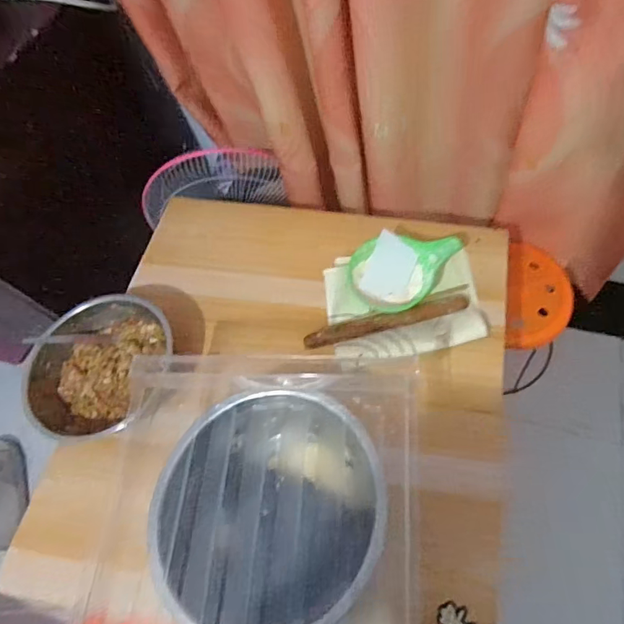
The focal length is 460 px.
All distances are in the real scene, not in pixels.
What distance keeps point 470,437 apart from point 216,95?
823mm

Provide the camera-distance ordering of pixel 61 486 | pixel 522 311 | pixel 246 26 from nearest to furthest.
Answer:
pixel 246 26 → pixel 61 486 → pixel 522 311

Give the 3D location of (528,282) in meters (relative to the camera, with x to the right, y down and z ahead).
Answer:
(0.518, -0.071, 1.032)

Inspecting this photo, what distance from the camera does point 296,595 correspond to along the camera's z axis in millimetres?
571

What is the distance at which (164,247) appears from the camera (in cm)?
98.4

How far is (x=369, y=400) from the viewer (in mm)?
641

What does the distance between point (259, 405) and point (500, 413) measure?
1.193 feet

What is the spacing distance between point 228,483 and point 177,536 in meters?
0.078

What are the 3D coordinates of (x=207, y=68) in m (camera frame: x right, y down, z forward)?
(-0.196, -0.478, 0.899)

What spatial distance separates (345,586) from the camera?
0.563m

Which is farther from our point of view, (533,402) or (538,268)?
(533,402)

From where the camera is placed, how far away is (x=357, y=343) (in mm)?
786

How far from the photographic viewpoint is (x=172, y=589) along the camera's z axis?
0.598 metres

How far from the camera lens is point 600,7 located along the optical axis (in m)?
0.517

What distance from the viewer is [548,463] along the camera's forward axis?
1304 millimetres

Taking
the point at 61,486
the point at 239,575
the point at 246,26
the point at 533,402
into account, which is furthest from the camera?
the point at 533,402

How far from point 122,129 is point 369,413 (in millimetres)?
772

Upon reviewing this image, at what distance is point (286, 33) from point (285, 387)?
58.6 centimetres

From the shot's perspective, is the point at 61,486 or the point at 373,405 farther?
the point at 61,486

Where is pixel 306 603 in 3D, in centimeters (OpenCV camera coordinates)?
(0.2, 32.6, 56.5)

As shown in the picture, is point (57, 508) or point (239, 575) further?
point (57, 508)

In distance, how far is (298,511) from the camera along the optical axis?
604mm

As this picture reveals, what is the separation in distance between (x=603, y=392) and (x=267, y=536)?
107.5cm
